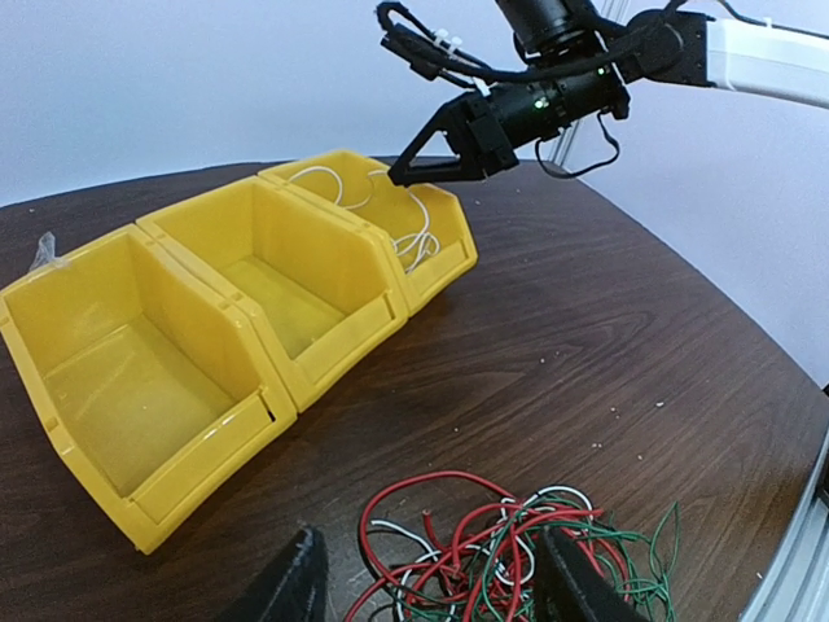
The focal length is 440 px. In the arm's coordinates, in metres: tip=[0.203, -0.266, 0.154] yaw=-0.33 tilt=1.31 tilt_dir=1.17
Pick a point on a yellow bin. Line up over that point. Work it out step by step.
Yellow bin: pixel (157, 389)
Going straight down, the gripper lands: below the picture
Offset right in the picture: about -0.155 m
Offset up in the picture: about 0.129 m
Picture right, in the arm's axes = (cos(yaw), sin(yaw)) = (cos(-0.33), sin(-0.33)) = (0.946, -0.324)
Picture up, in the arm's axes = (-sin(yaw), cos(yaw)) = (0.324, 0.946)
Move = offset right * picture right + offset up * picture up = -0.155 * (0.946, -0.324) + 0.129 * (0.324, 0.946) = (-0.105, 0.172) m
Target = tip + move = (0.203, -0.266) + (-0.105, 0.172) = (0.098, -0.094) m
Distance to move = sqrt((-0.105)^2 + 0.172^2) = 0.202 m
Lined up before moving (within 0.02 m)? 0.202 >= 0.02, so no
